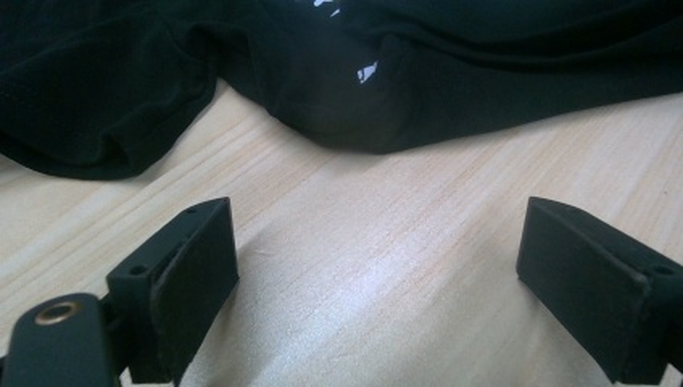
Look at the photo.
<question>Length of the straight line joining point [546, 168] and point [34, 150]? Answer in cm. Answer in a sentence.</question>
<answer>The distance of point [546, 168] from point [34, 150] is about 17.5 cm.</answer>
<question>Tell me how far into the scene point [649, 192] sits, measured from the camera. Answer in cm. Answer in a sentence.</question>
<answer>Point [649, 192] sits 11.9 cm from the camera.</answer>
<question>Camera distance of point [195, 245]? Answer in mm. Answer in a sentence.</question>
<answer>The range from the camera to point [195, 245] is 69 mm.</answer>
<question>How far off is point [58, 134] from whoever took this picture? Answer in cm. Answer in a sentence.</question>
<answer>Measured from the camera, point [58, 134] is 11.8 cm away.</answer>
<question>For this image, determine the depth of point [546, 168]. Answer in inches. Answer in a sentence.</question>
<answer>The camera is separated from point [546, 168] by 4.9 in.</answer>
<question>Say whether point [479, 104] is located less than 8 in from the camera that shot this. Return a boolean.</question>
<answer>True</answer>
